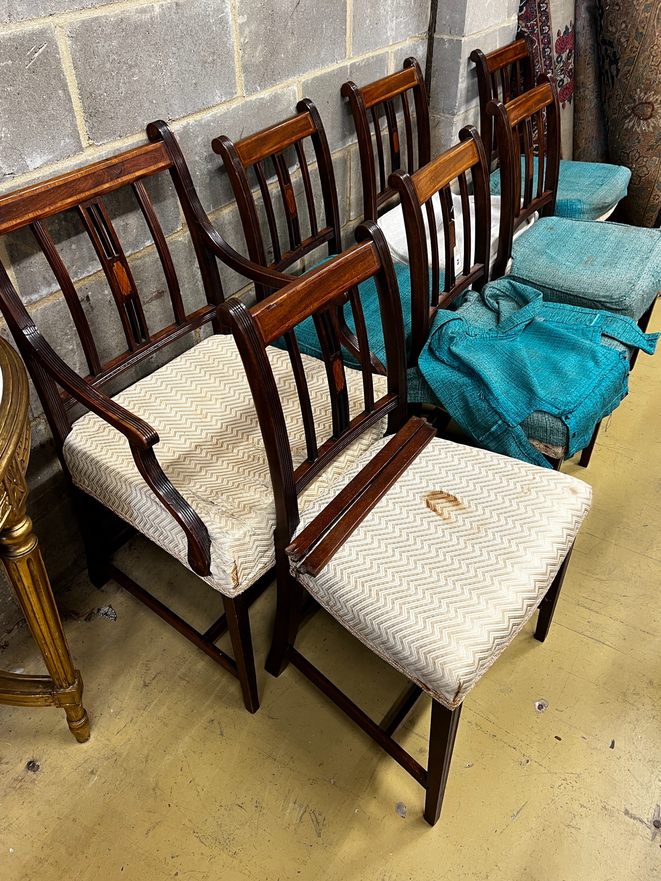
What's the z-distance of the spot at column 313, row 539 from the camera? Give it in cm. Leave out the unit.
123.3
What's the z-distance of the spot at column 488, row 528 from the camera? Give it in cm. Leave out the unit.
123.8
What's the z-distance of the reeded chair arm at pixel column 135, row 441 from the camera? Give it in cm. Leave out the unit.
116.9
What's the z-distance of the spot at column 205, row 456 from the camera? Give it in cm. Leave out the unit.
134.7
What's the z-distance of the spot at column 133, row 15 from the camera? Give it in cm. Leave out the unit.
134.7
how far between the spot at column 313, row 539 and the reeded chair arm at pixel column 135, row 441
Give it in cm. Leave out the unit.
27.5
